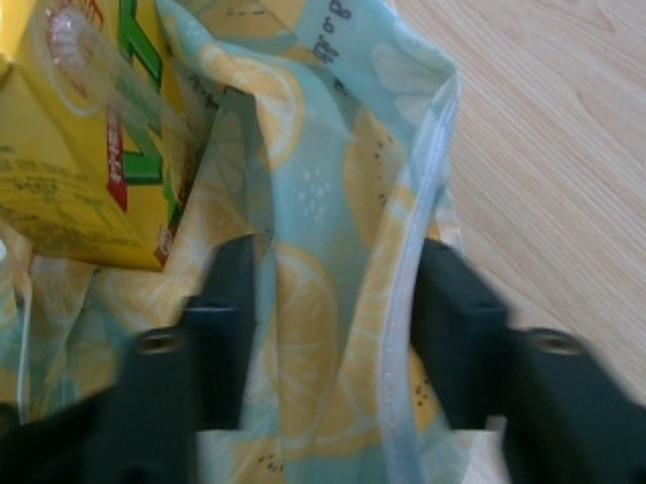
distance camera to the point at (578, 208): 190 millimeters
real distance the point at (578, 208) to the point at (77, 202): 188 millimeters
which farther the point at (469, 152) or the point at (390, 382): the point at (469, 152)
